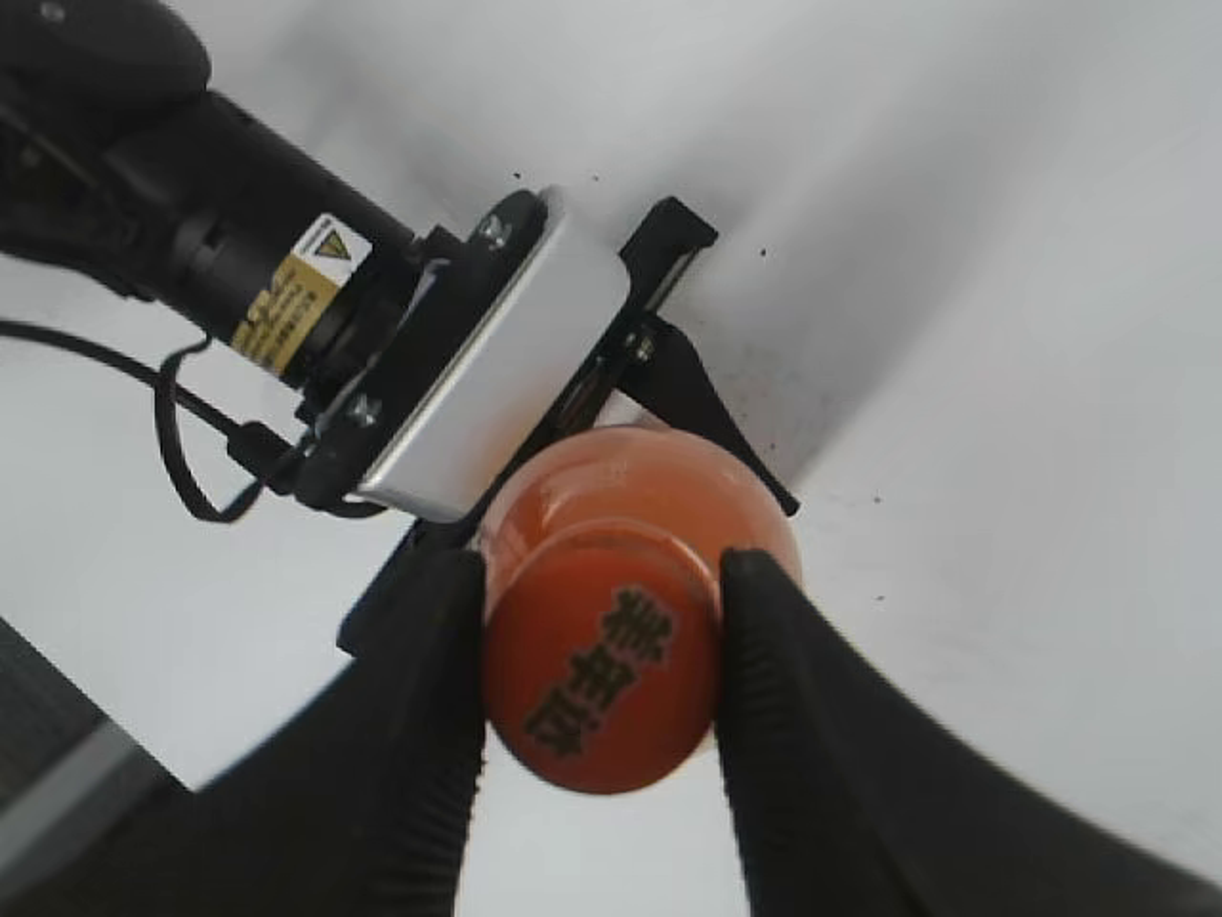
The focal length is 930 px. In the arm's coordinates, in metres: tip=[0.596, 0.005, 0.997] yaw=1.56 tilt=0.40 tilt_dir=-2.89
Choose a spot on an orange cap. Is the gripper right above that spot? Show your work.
Orange cap: pixel (606, 669)
Spot straight below the gripper: (606, 621)
Error right in the image ≈ 0.001 m
Error up in the image ≈ -0.001 m
Image right, in the arm's axes = (cos(yaw), sin(yaw)) = (cos(1.56), sin(1.56)) = (0.011, 1.000)
Image up, in the arm's axes = (-sin(yaw), cos(yaw)) = (-1.000, 0.011)
Move = error right × image right + error up × image up = 0.001 × (0.011, 1.000) + (-0.001) × (-1.000, 0.011) = (0.001, 0.001) m
Target = tip + move = (0.596, 0.005) + (0.001, 0.001) = (0.597, 0.006) m
Distance to move = √(0.001² + 0.001²) = 0.001 m
Lined up (within 0.02 m)? 0.001 < 0.02, so yes
